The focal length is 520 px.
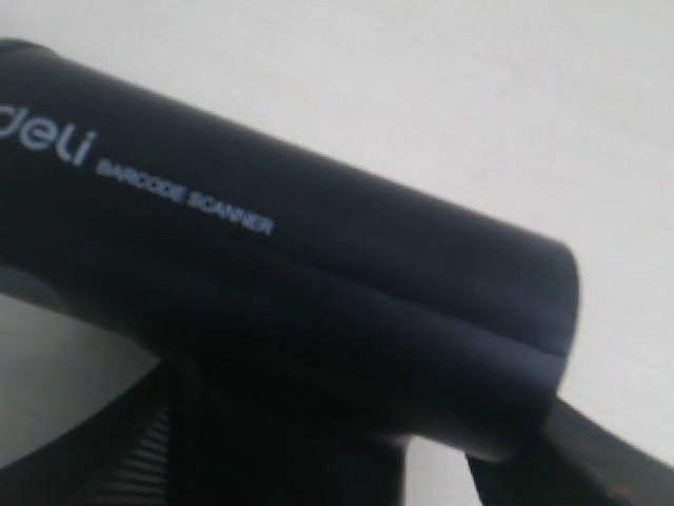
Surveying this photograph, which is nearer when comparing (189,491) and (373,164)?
(189,491)

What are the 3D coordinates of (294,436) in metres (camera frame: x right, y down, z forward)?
(-0.008, 0.038, 0.097)

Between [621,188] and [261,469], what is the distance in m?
0.151

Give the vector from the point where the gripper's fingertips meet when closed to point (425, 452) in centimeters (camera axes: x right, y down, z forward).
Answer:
(2.3, 2.5, 2.0)

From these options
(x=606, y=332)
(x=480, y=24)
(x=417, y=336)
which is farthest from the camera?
(x=480, y=24)

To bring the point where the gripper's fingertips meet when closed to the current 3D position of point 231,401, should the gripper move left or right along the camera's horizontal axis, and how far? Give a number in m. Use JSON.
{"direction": "left", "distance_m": 0.021}

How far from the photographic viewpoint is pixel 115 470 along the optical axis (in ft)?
0.226

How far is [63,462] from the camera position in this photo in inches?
2.73

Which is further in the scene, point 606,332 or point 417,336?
point 606,332

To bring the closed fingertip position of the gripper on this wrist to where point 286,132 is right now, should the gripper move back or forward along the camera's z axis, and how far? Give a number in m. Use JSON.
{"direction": "forward", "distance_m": 0.048}

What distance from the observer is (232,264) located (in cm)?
7.9

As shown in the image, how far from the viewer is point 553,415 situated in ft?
0.275

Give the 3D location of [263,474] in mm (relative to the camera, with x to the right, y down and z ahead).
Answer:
(-13, 45, 97)

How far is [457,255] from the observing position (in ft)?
0.269

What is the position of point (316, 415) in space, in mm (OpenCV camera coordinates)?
(-3, 33, 93)

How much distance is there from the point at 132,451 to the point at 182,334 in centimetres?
1.8

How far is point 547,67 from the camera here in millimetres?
191

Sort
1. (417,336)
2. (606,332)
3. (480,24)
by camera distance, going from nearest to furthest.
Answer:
(417,336) < (606,332) < (480,24)

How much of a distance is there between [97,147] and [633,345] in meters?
0.159

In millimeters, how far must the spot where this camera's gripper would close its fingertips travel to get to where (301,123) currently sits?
86

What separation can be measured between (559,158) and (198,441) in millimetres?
147

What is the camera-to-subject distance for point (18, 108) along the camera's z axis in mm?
81

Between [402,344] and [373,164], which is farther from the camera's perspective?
[373,164]

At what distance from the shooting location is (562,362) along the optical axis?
79 mm

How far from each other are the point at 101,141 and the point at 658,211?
17.6 cm

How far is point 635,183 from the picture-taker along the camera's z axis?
0.594ft

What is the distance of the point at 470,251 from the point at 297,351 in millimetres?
32
